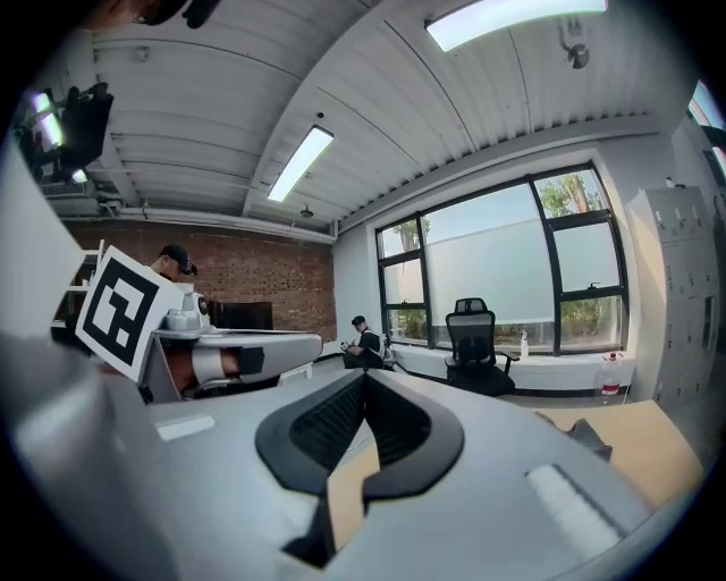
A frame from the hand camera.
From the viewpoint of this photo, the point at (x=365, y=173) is 2.00 meters away.
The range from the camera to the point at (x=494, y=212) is 1.82 meters.
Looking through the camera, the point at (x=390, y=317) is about 3.03 meters away.
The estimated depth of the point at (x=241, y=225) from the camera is 2.21 meters.
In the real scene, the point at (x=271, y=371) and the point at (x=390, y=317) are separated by 3.00 meters, point to point.
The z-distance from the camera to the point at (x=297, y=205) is 2.59 meters.
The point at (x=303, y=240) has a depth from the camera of 3.24 meters.
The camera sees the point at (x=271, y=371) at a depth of 0.11 meters.
